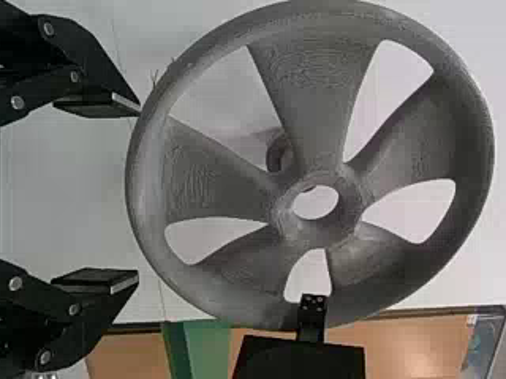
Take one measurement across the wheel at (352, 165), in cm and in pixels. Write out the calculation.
Physical span ≈ 27.3 cm
Edge pixels: (127, 165), (492, 165)
Span in the image = 492 − 127 = 365 px
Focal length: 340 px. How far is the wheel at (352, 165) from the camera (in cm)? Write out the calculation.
Depth = focal length × physical span / span in the image = 340 × 27.3 / 365 = 25.4 cm
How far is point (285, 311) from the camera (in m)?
0.34
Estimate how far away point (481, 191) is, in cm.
28.0
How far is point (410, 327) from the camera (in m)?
1.41
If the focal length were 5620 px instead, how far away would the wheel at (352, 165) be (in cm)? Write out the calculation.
Depth = focal length × physical span / span in the image = 5620 × 27.3 / 365 = 420.3 cm
